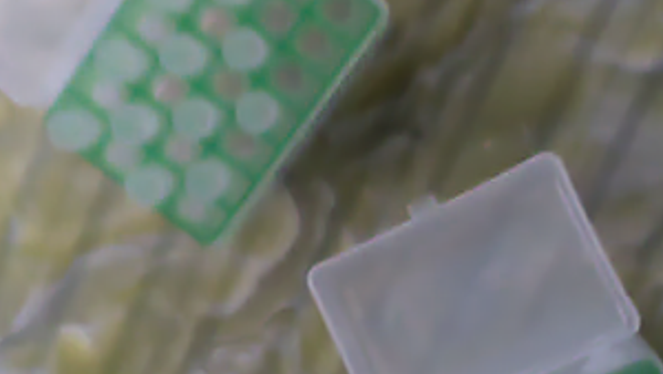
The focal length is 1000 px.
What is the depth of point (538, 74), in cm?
52.2
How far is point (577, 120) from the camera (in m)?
0.526
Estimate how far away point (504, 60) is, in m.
0.521
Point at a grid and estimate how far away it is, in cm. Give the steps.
Pixel: (241, 34)
Opposite edges: (125, 1), (308, 129)
Apparent size = √((308 − 125)² + (129 − 1)²) = 223 px
Real size ≈ 8.5 cm
Distance from the camera = focal length × real size ÷ apparent size = 1000 × 8.5 ÷ 223 = 38.1 cm
